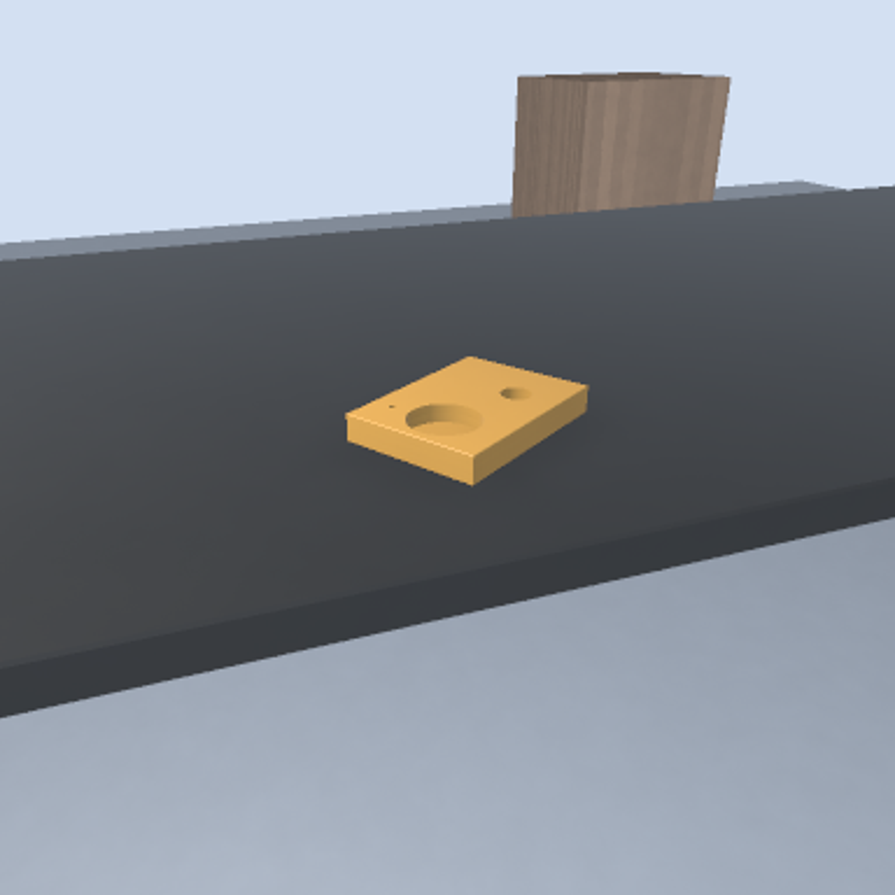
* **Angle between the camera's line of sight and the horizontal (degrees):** 26
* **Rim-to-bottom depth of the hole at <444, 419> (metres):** 0.013
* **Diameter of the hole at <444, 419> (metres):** 0.050
